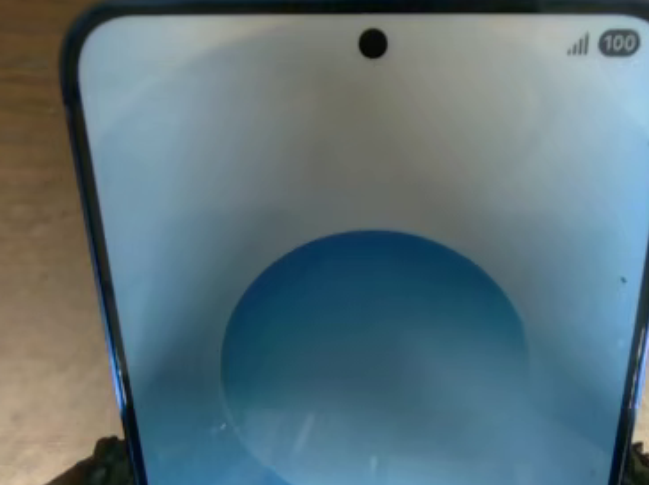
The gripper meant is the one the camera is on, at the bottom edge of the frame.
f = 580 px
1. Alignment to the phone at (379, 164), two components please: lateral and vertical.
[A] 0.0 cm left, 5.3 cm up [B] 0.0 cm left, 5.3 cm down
A
